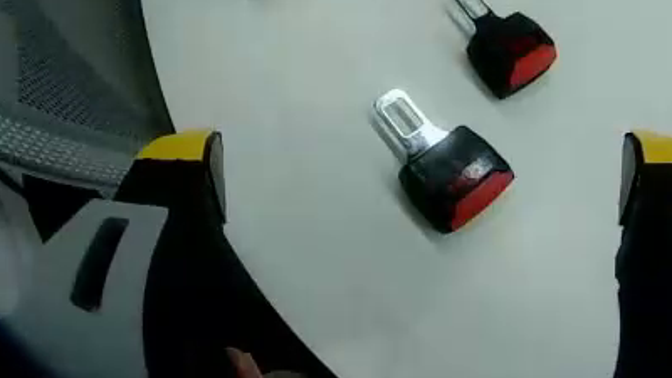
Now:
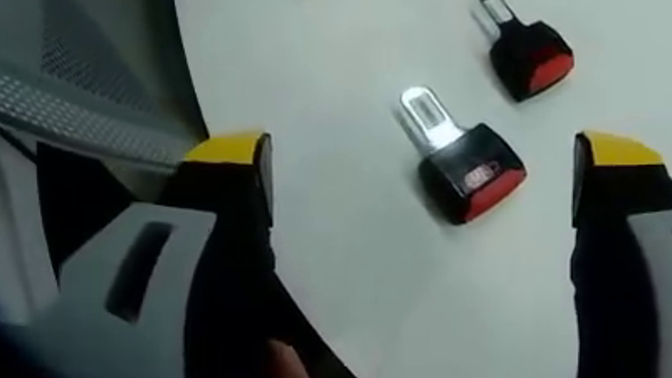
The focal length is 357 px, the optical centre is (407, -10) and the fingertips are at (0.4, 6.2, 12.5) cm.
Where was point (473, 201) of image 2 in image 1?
[458, 208]
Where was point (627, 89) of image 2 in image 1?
[613, 76]
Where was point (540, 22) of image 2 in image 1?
[517, 14]
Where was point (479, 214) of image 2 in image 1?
[466, 221]
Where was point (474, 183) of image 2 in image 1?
[459, 189]
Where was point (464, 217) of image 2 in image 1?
[450, 225]
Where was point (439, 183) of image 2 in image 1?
[421, 191]
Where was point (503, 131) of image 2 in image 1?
[484, 133]
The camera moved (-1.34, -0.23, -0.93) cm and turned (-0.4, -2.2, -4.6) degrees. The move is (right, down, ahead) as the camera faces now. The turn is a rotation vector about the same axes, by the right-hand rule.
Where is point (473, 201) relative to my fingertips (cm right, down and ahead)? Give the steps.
In image 1: (458, 208)
Lens distortion: too large to triangulate
Depth by eye ≈ 16.7 cm
Right of the camera ≈ 3.6 cm
Down from the camera ≈ 11.5 cm
Offset = (right, down, depth) - fingertips = (3.6, 11.5, 16.7) - (0.4, 6.2, 12.5) = (3.2, 5.3, 4.2) cm
Between the fingers? no
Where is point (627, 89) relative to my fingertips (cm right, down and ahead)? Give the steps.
In image 1: (613, 76)
Lens distortion: too large to triangulate
Depth by eye ≈ 26.5 cm
Right of the camera ≈ 19.5 cm
Down from the camera ≈ 8.8 cm
Offset = (right, down, depth) - fingertips = (19.5, 8.8, 26.5) - (0.4, 6.2, 12.5) = (19.1, 2.6, 14.0) cm
Between the fingers? no
